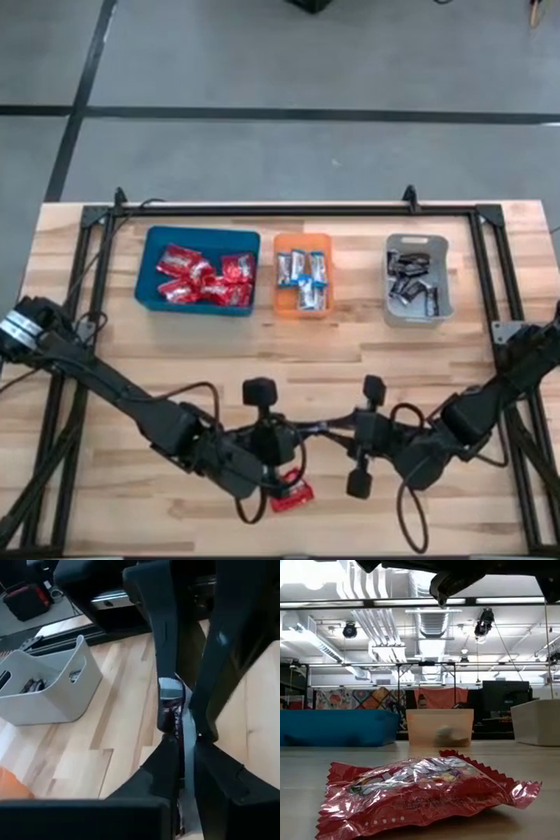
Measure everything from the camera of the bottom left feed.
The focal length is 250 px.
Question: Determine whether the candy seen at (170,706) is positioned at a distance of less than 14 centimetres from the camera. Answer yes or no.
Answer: Yes

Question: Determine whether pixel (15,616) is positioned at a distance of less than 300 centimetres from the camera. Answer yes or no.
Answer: No

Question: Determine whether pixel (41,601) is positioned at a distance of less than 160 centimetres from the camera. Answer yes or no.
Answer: No

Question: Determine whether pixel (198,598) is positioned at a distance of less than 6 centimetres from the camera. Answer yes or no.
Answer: No

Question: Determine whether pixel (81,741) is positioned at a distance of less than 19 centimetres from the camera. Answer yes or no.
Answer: No

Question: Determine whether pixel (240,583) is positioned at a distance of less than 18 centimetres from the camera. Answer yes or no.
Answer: Yes

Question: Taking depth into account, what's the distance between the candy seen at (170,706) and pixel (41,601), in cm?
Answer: 404.9 centimetres

